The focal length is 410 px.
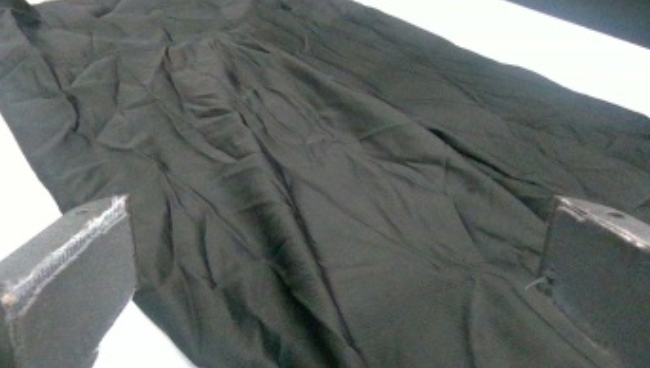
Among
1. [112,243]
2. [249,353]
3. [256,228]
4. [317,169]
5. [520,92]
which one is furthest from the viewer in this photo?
[520,92]

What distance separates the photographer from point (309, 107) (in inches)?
10.76

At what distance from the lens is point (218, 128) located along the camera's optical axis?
0.238 m

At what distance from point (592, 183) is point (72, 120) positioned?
317mm

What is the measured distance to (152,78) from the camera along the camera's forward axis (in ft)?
0.859

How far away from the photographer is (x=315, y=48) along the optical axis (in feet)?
1.112

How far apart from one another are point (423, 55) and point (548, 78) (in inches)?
4.58

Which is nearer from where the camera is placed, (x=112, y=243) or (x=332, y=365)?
(x=112, y=243)

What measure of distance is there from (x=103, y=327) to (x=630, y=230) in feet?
0.302

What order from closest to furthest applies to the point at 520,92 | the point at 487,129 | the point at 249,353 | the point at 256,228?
the point at 249,353
the point at 256,228
the point at 487,129
the point at 520,92

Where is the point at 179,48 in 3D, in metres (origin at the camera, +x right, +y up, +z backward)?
(-0.107, 0.099, -0.295)

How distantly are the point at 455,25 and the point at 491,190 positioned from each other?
0.278 m

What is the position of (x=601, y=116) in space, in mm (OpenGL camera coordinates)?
(224, 55, -345)

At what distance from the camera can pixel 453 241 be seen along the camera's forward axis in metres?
0.207

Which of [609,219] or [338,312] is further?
[338,312]

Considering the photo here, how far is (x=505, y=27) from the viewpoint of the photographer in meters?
0.474

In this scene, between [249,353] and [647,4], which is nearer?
[249,353]

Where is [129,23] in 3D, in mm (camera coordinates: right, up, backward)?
(-154, 126, -314)

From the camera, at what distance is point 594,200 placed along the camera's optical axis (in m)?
0.260

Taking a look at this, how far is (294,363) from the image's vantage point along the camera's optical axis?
0.477 feet

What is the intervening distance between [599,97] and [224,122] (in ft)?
1.102

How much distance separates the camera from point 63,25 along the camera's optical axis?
29.7 centimetres

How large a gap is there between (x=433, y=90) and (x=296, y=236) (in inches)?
7.48
